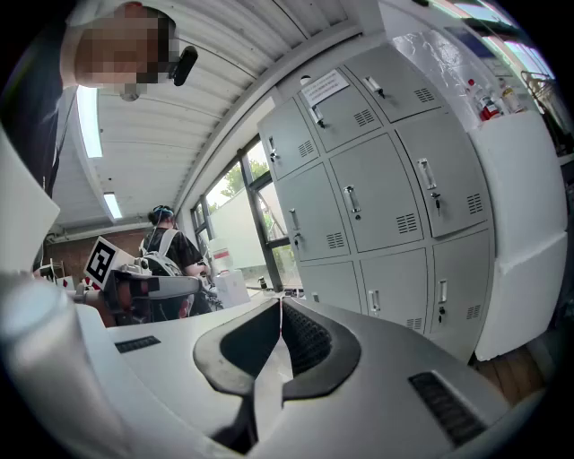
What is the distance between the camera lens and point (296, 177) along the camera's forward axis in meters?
0.642

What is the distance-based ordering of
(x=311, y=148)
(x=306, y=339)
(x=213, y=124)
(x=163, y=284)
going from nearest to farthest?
1. (x=306, y=339)
2. (x=163, y=284)
3. (x=311, y=148)
4. (x=213, y=124)

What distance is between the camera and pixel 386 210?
1.430ft

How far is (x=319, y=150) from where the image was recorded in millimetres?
551

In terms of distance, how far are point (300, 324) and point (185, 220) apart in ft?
13.643

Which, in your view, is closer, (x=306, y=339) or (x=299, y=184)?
(x=306, y=339)

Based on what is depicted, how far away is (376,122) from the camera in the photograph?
0.389m

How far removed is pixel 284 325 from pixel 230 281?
1.680m

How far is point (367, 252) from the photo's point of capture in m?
0.497

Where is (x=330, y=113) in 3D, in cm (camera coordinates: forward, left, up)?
(48.5, -20.8, 53.0)

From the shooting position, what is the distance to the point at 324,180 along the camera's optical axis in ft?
1.851

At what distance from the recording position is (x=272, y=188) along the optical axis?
5.637 feet

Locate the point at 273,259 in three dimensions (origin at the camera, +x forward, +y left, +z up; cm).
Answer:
(185.1, 15.9, -40.6)

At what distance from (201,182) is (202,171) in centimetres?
29.1

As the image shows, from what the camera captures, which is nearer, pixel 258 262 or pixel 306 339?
pixel 306 339

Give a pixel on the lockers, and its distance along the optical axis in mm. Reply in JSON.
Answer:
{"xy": [386, 196], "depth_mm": 429}

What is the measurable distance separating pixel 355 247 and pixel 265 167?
1643 mm

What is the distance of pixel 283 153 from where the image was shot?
66.4 centimetres
